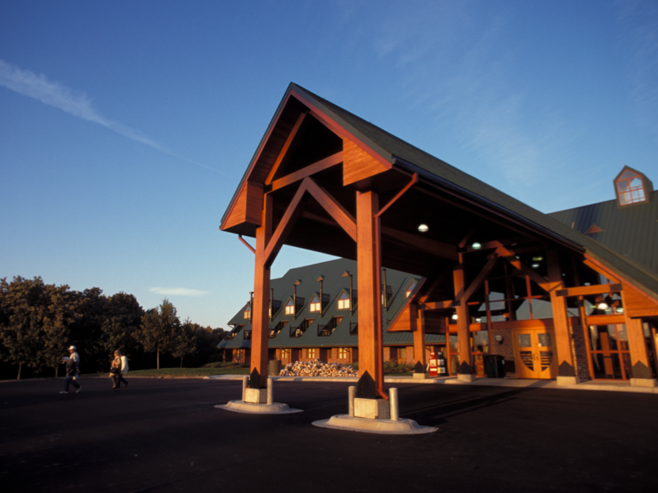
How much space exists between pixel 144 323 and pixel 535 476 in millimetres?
43794

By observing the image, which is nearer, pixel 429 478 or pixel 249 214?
pixel 429 478

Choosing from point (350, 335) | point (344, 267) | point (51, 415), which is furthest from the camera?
point (344, 267)

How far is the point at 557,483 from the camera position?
478 cm

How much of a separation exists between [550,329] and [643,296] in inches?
178

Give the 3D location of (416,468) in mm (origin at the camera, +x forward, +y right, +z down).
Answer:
(5371, 1066, 2735)

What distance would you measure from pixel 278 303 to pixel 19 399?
32698mm

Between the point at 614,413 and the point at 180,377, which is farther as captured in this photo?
the point at 180,377

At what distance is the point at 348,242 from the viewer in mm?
16977

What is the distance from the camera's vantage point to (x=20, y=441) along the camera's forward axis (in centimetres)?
665

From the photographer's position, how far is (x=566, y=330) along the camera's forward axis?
17.7m

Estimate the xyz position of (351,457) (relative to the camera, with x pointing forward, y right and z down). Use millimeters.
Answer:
(5884, 304, 2879)

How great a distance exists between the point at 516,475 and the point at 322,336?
3387cm

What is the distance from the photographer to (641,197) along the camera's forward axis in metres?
29.1

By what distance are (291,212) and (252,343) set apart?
3.95m

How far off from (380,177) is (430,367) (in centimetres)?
1697

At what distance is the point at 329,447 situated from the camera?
652 cm

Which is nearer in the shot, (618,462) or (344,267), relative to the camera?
(618,462)

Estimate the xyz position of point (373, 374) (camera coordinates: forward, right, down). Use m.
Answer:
(8.87, 0.90, 2.64)

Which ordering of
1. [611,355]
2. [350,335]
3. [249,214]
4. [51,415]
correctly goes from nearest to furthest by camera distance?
[51,415] < [249,214] < [611,355] < [350,335]

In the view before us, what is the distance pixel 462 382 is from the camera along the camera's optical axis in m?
19.8

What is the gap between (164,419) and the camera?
904cm

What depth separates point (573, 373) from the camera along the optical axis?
17.5 meters
